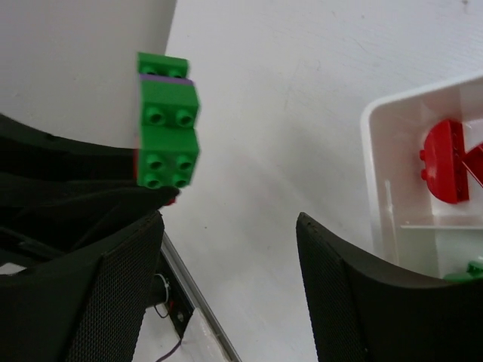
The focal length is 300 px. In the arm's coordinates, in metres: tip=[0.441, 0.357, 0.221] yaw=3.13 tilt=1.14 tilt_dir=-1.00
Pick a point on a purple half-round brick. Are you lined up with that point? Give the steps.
Purple half-round brick: pixel (145, 77)
Where the gripper would land if lowered vertically: (398, 200)
Gap right in the picture ≈ -0.050 m
Gap up in the picture ≈ 0.078 m
Picture right, in the arm's axes = (cos(yaw), sin(yaw)) = (cos(3.13), sin(3.13)) = (-1.000, 0.012)
Picture up, in the arm's axes = (-sin(yaw), cos(yaw)) = (-0.012, -1.000)
Move = gap right · picture right + gap up · picture up = -0.050 · (-1.000, 0.012) + 0.078 · (-0.012, -1.000) = (0.049, -0.079) m
New position = tip + move = (0.441, 0.357) + (0.049, -0.079) = (0.490, 0.278) m
Distance to move = √(0.049² + (-0.079)²) = 0.093 m
Lined up (within 0.02 m)? 0.093 ≥ 0.02, so no
